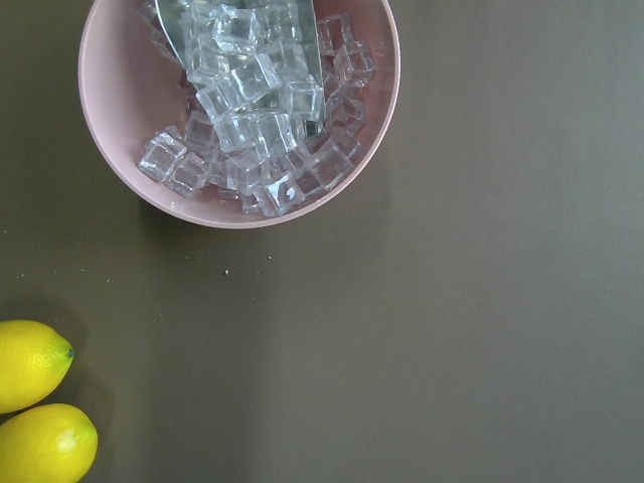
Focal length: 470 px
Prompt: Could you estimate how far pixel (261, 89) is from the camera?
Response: Maybe 289 mm.

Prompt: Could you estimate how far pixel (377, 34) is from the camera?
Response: Maybe 303 mm.

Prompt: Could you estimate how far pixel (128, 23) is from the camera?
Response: Maybe 314 mm.

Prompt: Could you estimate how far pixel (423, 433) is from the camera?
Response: Maybe 370 mm.

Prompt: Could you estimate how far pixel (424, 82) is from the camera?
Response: Maybe 375 mm.

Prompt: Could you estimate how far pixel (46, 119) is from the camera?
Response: Maybe 389 mm.

